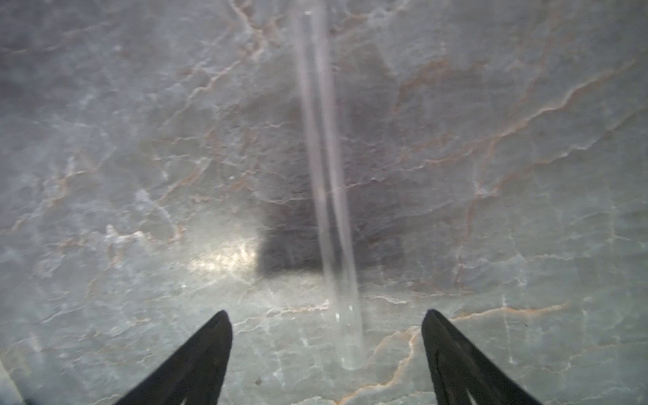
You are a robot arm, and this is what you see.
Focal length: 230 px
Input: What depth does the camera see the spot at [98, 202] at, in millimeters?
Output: 107 mm.
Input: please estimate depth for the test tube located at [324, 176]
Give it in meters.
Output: 0.103 m.
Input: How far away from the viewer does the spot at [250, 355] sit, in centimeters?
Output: 12.7 cm.
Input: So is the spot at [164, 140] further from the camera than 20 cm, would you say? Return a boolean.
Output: False
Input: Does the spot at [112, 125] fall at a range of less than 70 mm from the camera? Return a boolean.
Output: False
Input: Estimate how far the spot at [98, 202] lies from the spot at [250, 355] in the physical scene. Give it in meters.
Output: 0.106 m.
